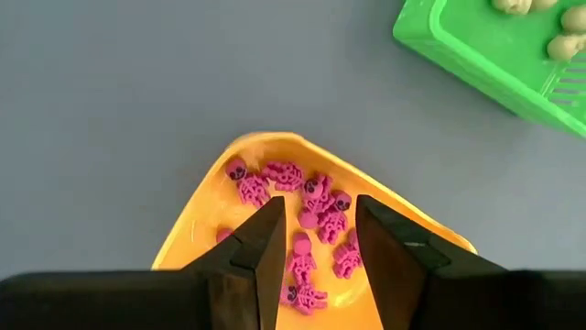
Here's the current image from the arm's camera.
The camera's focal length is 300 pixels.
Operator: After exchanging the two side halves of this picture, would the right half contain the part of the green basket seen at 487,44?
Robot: No
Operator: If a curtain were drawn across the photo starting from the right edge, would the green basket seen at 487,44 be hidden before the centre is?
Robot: Yes
